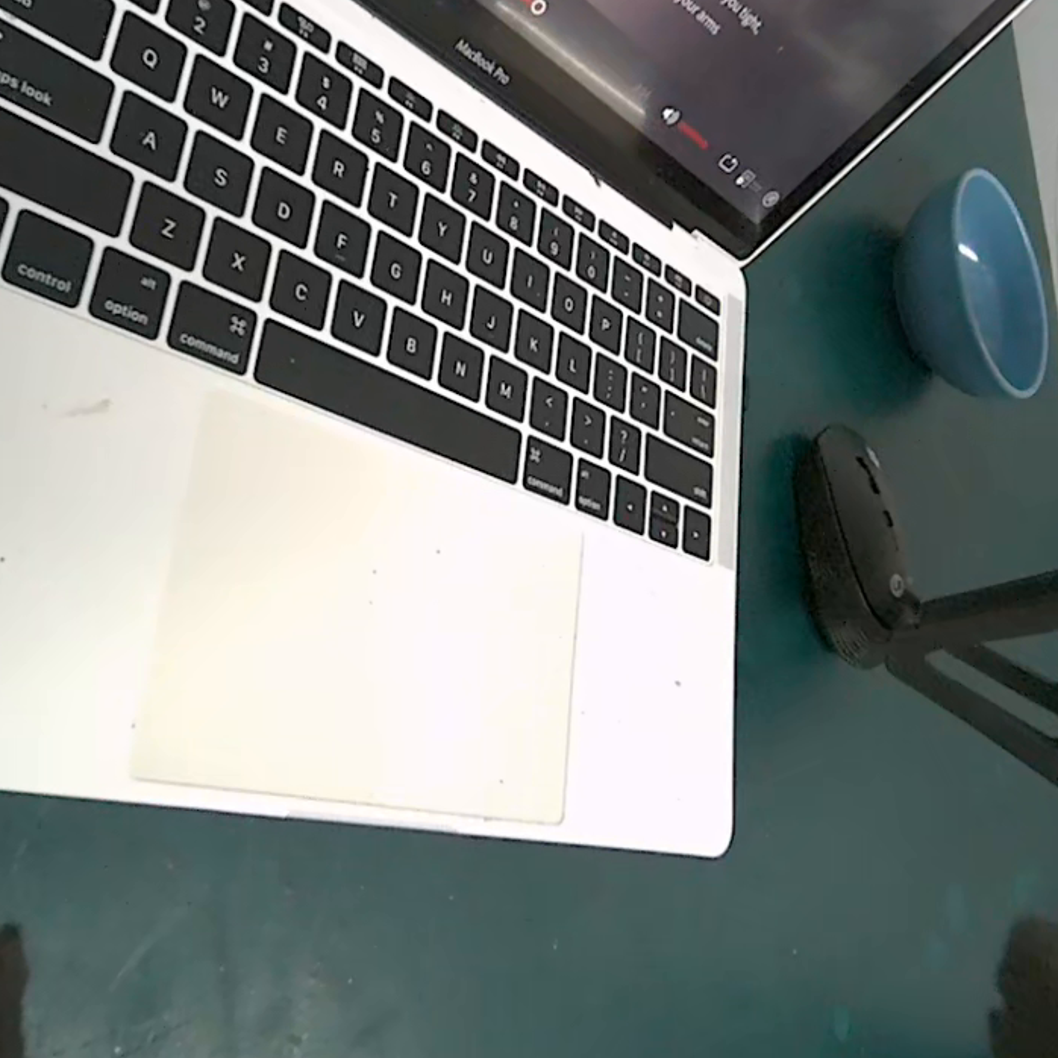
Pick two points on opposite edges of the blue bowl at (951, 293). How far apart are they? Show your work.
Real size ≈ 10.4 cm
Edge pixels: (952, 182), (988, 397)
Apparent size = √((988 - 952)² + (397 - 182)²) = 218 px
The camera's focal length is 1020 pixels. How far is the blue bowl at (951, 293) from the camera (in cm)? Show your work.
Depth = focal length · real size / apparent size = 1020 · 10.4 / 218 = 48.7 cm
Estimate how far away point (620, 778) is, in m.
0.33
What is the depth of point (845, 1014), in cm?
39.7
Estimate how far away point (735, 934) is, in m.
0.36
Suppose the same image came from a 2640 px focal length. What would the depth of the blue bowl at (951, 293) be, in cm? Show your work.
Depth = focal length · real size / apparent size = 2640 · 10.4 / 218 = 125.9 cm
